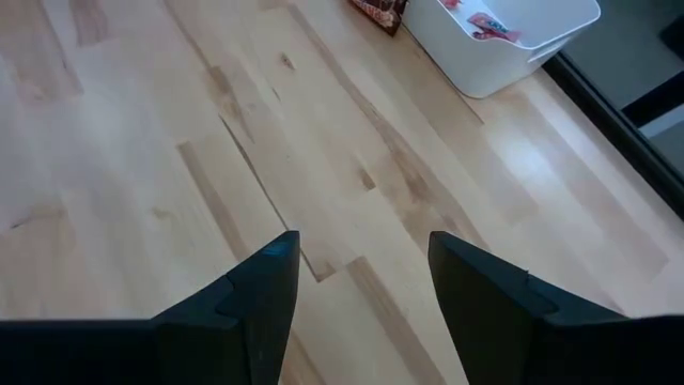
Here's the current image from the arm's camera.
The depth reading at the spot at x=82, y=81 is 29cm.
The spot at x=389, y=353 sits 25cm from the camera.
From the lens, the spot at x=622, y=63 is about 183cm away.
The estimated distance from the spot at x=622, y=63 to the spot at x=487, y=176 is 214cm.
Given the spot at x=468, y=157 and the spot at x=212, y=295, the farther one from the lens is the spot at x=468, y=157.
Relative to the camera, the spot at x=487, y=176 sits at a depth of 33cm.
